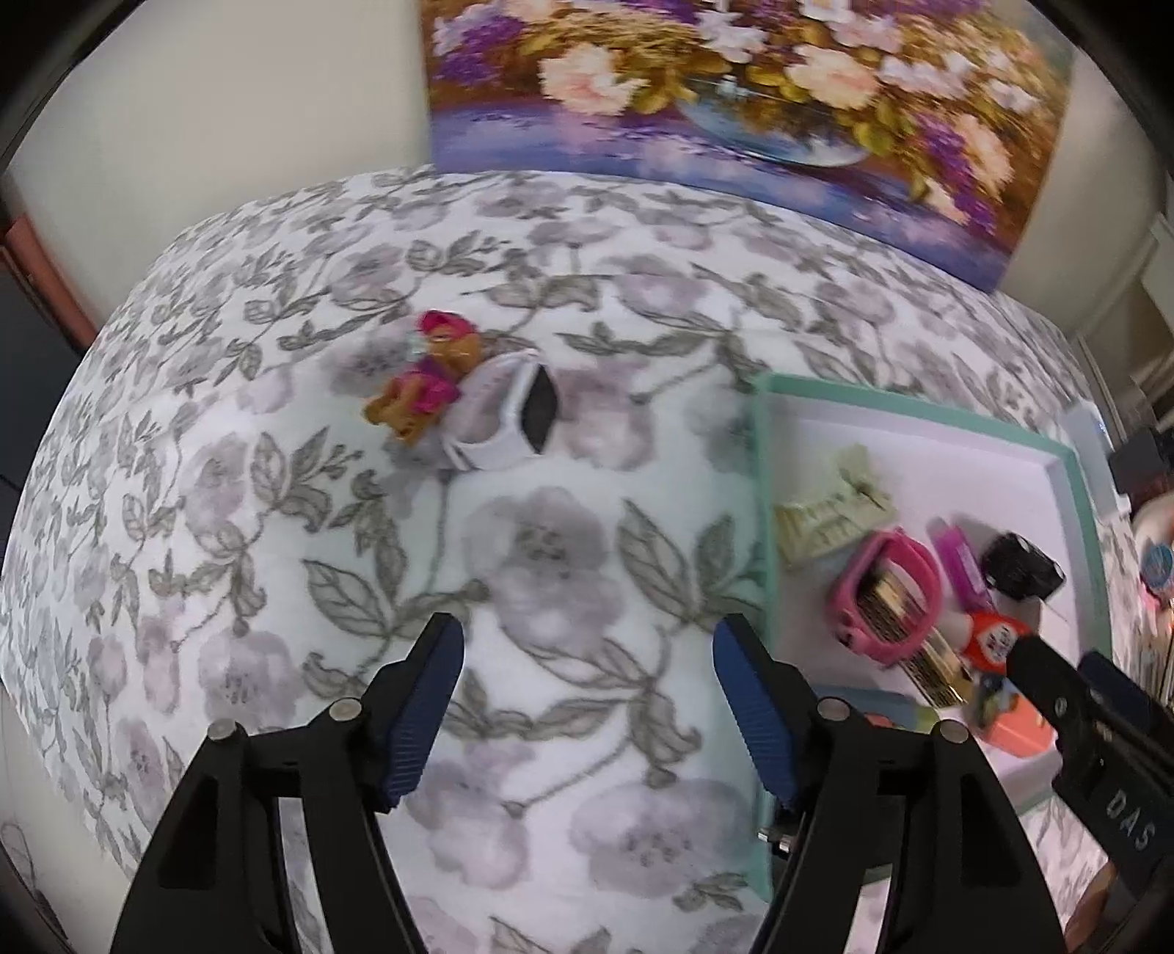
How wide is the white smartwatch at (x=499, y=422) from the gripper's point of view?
Approximately 5.8 cm.
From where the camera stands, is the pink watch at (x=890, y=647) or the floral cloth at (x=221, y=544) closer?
the pink watch
